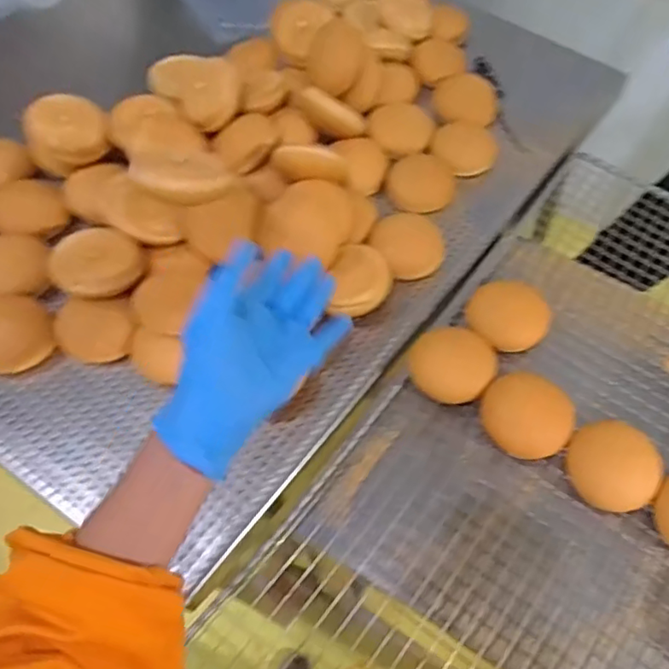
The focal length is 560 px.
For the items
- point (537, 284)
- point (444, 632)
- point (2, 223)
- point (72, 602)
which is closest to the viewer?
point (72, 602)

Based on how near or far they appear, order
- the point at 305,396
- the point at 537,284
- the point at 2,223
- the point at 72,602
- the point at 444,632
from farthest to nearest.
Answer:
the point at 2,223, the point at 537,284, the point at 305,396, the point at 444,632, the point at 72,602

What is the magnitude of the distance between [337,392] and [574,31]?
4.493 ft

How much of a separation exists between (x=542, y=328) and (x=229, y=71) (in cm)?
55.9

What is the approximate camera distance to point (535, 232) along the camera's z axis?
123.2 cm

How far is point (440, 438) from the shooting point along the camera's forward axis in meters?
0.609

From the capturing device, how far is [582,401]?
2.098 ft

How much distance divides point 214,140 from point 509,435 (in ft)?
1.928

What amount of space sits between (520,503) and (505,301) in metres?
0.243

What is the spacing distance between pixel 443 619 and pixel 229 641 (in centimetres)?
20.4

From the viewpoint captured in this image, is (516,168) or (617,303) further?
(516,168)

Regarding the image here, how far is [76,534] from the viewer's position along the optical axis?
37.3 cm

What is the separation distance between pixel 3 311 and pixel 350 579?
535 millimetres

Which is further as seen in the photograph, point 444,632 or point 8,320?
point 8,320

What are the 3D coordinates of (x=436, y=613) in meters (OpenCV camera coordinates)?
(0.100, 0.274, 0.504)

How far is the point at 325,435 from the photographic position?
2.108 ft

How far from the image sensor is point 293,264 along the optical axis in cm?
50.7

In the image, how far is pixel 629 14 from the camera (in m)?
1.453

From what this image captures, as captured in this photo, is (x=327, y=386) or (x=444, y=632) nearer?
(x=444, y=632)

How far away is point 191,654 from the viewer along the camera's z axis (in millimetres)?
504

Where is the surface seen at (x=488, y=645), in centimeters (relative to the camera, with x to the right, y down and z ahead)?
(14.7, 29.9, 48.2)

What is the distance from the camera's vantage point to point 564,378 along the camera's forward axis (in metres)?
0.657

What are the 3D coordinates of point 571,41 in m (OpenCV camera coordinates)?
(0.643, -0.772, 1.536)
